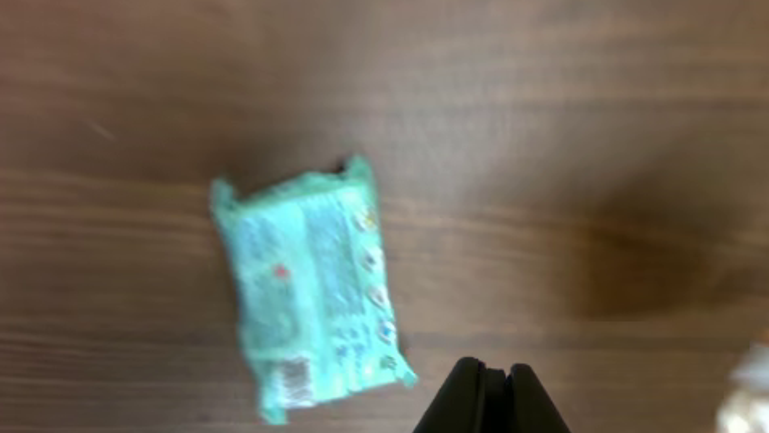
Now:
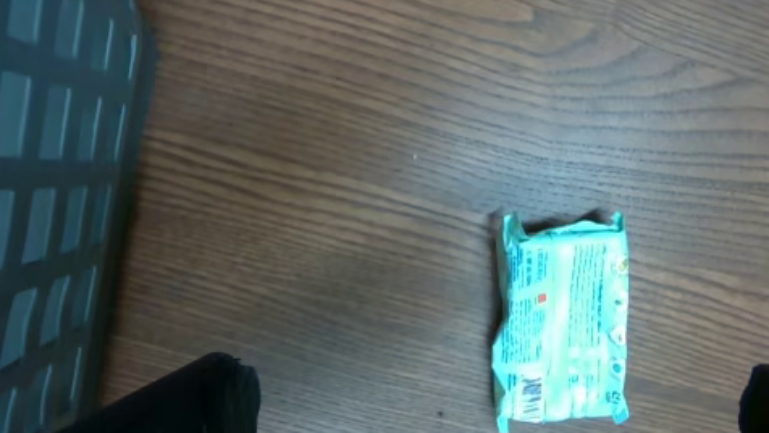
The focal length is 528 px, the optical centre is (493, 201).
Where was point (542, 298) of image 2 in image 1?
[280, 271]
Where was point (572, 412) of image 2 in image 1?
[348, 387]
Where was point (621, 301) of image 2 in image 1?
[374, 258]
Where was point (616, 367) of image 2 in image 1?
[384, 330]
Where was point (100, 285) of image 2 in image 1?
out of view
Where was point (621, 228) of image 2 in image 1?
[362, 179]
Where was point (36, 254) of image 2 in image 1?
out of view
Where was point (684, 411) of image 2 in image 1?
[486, 356]
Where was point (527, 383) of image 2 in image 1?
[286, 366]
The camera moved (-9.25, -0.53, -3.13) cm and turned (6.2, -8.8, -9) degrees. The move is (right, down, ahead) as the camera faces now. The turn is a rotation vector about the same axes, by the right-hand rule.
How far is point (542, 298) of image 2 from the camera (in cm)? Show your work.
In image 1: (280, 271)
Lens distortion: small
Without the rotation = (280, 271) rotated by (-6.2, 8.8, 9) degrees = (354, 298)
Parallax in x = 354 - 542 = -188 px
Pixels from centre = 354 - 493 = -139 px
Depth = (focal length * move right - pixels from centre * move ahead) / parallax = (528 * (-9.25) - (-139) * (-3.13)) / (-188) = (-4884 - 435.07) / (-188) = -5319.07 / (-188) = 28.3 cm
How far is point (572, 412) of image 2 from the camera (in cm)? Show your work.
In image 1: (348, 387)
Lens distortion: small
Without the rotation = (348, 387) rotated by (-6.2, 8.8, 9) degrees = (396, 427)
Parallax in x = 396 - 572 = -176 px
Pixels from centre = 396 - 493 = -97 px
Depth = (focal length * move right - pixels from centre * move ahead) / parallax = (528 * (-9.25) - (-97) * (-3.13)) / (-176) = (-4884 - 303.61) / (-176) = -5187.61 / (-176) = 29.5 cm
